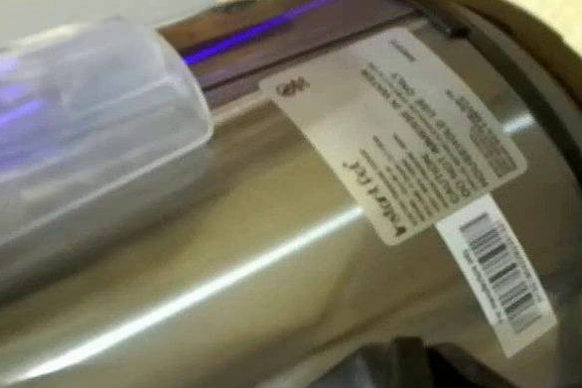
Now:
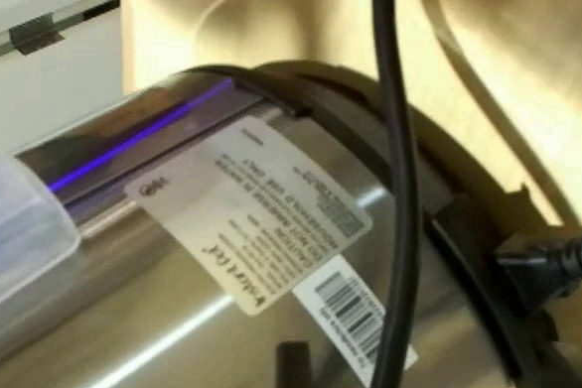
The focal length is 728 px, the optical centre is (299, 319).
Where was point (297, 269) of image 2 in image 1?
[443, 203]
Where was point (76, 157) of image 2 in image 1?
[210, 42]
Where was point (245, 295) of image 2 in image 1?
[385, 221]
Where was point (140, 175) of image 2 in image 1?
[276, 72]
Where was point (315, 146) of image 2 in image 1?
[471, 71]
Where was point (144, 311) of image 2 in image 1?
[274, 220]
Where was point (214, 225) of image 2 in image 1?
[356, 139]
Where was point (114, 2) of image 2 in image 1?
out of view
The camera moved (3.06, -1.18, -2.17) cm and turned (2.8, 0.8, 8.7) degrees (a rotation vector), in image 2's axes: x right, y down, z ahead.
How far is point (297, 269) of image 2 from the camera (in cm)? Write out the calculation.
Match in image 1: (443, 203)
Lens distortion: small
With the camera's turn undone = (443, 203) rotated by (-2.8, -0.8, -8.7) degrees = (415, 220)
Disparity in x = 415 − 297 = 118 px
Pixels from centre = 415 − 299 = 116 px
Depth = (focal length × move right − pixels from centre × move ahead) ÷ disparity = (728 × 3.06 − 116 × (-2.17)) ÷ 118 = (2227.68 − (-251.72)) ÷ 118 = 2479.4 ÷ 118 = 21.0 cm
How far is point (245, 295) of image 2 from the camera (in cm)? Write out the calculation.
Match in image 1: (385, 221)
Lens distortion: small
With the camera's turn undone = (385, 221) rotated by (-2.8, -0.8, -8.7) degrees = (361, 246)
Disparity in x = 361 − 245 = 116 px
Pixels from centre = 361 − 299 = 62 px
Depth = (focal length × move right − pixels from centre × move ahead) ÷ disparity = (728 × 3.06 − 62 × (-2.17)) ÷ 116 = (2227.68 − (-134.54)) ÷ 116 = 2362.22 ÷ 116 = 20.4 cm
